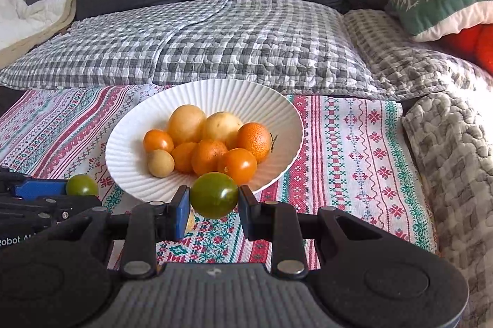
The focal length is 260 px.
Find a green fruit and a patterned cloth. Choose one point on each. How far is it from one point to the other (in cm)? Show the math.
Green fruit: pixel (214, 194), depth: about 13.0 cm
Patterned cloth: pixel (352, 164), depth: about 24.8 cm
Gap in the image plane: about 14.7 cm
Depth gap = 24.8 - 13.0 = 11.8 cm
Total distance = sqrt(gap in the image plane^2 + depth gap^2) = sqrt(14.7^2 + 11.8^2) = 18.9 cm
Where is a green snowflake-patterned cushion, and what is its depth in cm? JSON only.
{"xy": [418, 2], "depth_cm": 30.8}
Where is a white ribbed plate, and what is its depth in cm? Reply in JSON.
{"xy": [251, 101], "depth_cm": 32.1}
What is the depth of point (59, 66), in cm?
52.4
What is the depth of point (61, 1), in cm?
97.3
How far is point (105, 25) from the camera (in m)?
0.799
